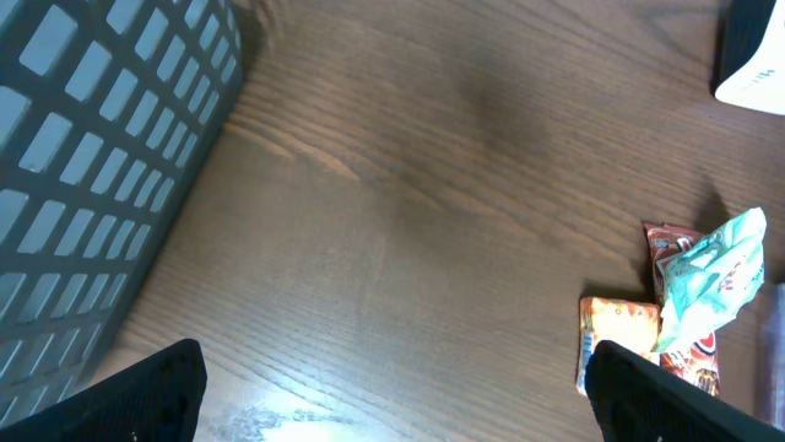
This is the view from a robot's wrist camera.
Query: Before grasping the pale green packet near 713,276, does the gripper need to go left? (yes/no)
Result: No
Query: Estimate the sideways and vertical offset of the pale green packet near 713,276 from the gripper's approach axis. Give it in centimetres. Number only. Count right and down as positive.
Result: [23.3, 9.1]
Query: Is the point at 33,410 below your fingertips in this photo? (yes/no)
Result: Yes
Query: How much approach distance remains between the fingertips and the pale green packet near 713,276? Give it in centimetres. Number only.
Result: 17.1
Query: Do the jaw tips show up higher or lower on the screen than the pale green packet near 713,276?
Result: Lower
